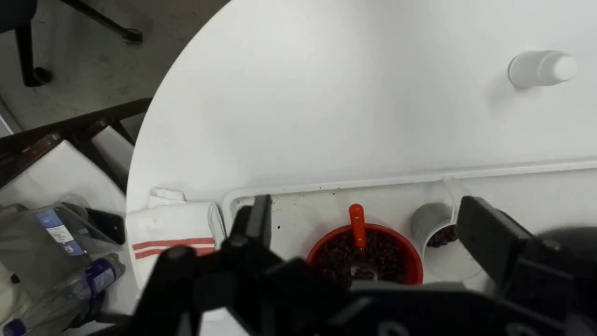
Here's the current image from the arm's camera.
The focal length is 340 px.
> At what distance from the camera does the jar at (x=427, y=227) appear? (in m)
0.445 m
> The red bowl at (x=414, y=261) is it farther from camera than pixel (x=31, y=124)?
Nope
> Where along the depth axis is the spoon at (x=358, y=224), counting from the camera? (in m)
0.438 m
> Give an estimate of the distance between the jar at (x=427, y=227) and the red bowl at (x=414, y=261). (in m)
0.048 m
